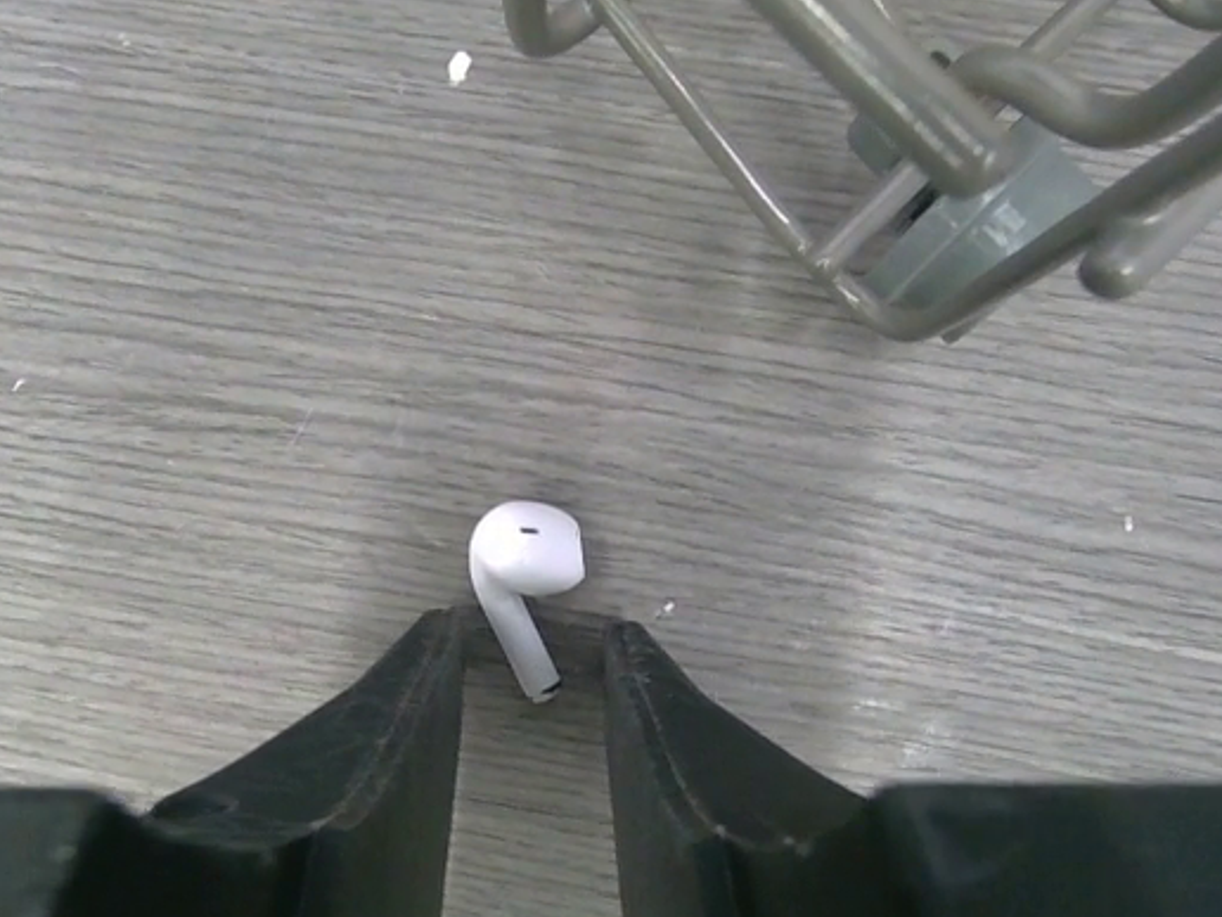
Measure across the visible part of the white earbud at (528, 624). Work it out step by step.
True size: about 3.1 cm
Edges: (528, 501), (528, 697)
Apparent size = 697 - 501 = 196 px
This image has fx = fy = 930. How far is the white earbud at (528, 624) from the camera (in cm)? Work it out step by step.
Distance = focal length * true size / apparent size = 930 * 3.1 / 196 = 14.7 cm
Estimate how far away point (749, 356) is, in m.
0.151
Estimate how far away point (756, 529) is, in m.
0.151
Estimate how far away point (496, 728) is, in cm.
15.2
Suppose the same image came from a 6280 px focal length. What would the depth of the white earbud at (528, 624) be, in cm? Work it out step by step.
Distance = focal length * true size / apparent size = 6280 * 3.1 / 196 = 99.3 cm
